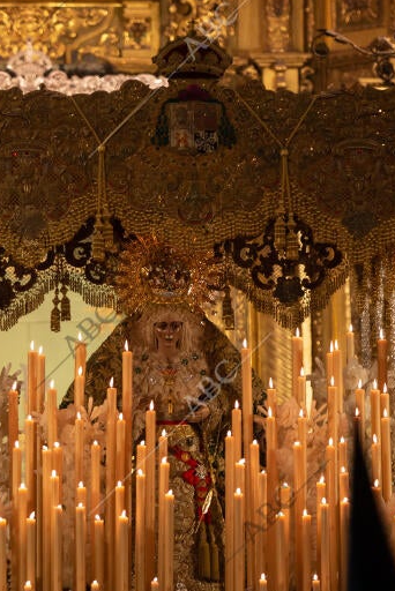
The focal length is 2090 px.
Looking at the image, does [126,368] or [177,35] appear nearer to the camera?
[126,368]

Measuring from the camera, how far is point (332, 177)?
9.00m

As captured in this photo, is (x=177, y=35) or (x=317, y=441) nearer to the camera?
(x=317, y=441)

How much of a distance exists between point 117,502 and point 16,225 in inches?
49.2

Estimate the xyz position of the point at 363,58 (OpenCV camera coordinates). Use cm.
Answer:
(114, -163, 1435)

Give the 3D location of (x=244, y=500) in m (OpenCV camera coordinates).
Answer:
(0.20, 0.88, 8.99)

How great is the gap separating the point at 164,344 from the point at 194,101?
139 centimetres

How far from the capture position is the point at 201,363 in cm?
987

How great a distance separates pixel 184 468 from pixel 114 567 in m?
1.03

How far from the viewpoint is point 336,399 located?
919 centimetres

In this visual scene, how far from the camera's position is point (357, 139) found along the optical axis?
29.5ft

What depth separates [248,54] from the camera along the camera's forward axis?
1477 centimetres

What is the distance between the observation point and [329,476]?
29.6 feet

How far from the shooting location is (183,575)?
9546mm

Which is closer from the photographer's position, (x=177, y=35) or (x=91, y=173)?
(x=91, y=173)

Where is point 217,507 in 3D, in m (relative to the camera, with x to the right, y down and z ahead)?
(0.09, 0.98, 9.67)

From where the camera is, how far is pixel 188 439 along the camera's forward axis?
9.77 m

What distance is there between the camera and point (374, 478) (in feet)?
30.1

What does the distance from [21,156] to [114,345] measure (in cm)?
151

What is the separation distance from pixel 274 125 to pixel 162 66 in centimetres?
59

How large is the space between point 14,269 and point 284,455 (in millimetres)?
1465
